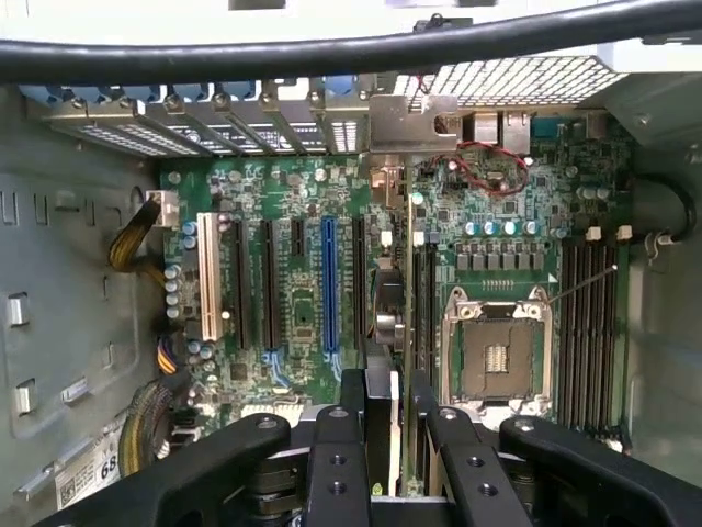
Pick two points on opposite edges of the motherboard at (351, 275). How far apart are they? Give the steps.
True size ≈ 31.5 cm
Edge pixels: (167, 277), (625, 274)
Size in pixels = sqrt((625 - 167)^2 + (277 - 274)^2) = 458 px
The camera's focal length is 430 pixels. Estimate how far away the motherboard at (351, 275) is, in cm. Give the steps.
Depth = focal length * true size / size in pixels = 430 * 31.5 / 458 = 29.6 cm
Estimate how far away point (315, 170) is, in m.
0.295
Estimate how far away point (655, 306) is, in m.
0.274
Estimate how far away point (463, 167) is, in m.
0.288
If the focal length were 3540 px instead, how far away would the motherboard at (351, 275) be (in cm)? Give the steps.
Depth = focal length * true size / size in pixels = 3540 * 31.5 / 458 = 243.5 cm
